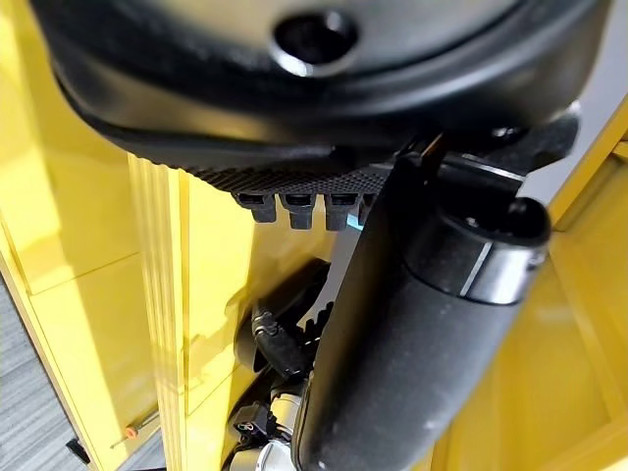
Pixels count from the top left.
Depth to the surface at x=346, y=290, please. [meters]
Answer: It's 0.074 m away.
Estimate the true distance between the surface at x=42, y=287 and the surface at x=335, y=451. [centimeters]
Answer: approx 63.9 cm
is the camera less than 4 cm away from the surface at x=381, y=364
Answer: no
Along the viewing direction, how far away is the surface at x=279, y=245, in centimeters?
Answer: Estimated at 43.0 cm.
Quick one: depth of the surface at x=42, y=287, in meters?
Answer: 0.501 m or so.
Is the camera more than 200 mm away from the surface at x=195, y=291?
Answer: yes
